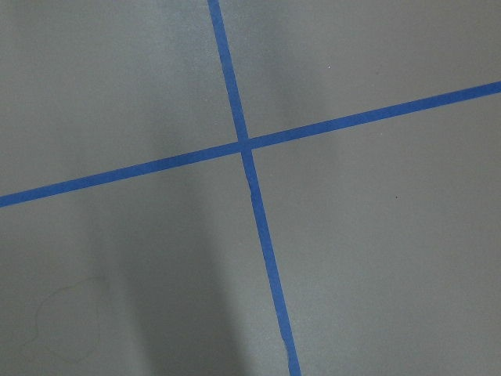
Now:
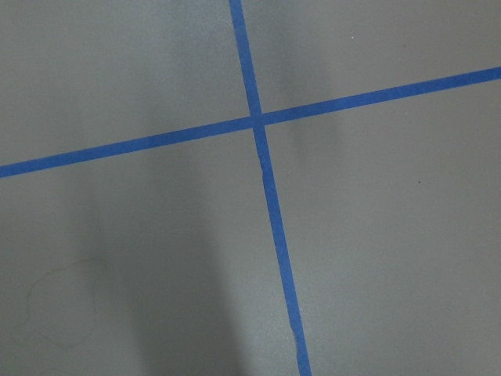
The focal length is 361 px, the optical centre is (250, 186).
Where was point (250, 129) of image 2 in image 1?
[238, 153]
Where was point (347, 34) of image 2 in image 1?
[324, 65]
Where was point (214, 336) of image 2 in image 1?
[210, 347]
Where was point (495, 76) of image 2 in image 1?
[461, 98]
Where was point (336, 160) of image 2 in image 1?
[318, 180]
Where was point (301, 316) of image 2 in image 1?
[291, 326]
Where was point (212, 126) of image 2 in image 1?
[203, 151]
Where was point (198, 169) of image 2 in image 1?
[191, 191]
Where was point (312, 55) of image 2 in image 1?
[293, 84]
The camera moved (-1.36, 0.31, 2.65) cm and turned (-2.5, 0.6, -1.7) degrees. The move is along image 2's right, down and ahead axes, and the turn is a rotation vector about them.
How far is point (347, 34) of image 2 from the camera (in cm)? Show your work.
Same point in image 1: (324, 65)
Lens distortion: small
Without the rotation = (324, 65) rotated by (2.5, -0.6, 1.7) degrees = (325, 50)
Shift in x = 325 − 347 = -22 px
Pixels from centre = 325 − 250 = 75 px
Depth = (focal length × move right − pixels from centre × move ahead) ÷ shift = (361 × (-1.36) − 75 × 2.65) ÷ (-22) = (-490.96 − 198.75) ÷ (-22) = -689.71 ÷ (-22) = 31.4 cm
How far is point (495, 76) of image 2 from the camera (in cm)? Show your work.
Same point in image 1: (461, 98)
Lens distortion: small
Without the rotation = (461, 98) rotated by (2.5, -0.6, 1.7) degrees = (461, 88)
Shift in x = 461 − 495 = -34 px
Pixels from centre = 461 − 250 = 211 px
Depth = (focal length × move right − pixels from centre × move ahead) ÷ shift = (361 × (-1.36) − 211 × 2.65) ÷ (-34) = (-490.96 − 559.15) ÷ (-34) = -1050.11 ÷ (-34) = 30.9 cm
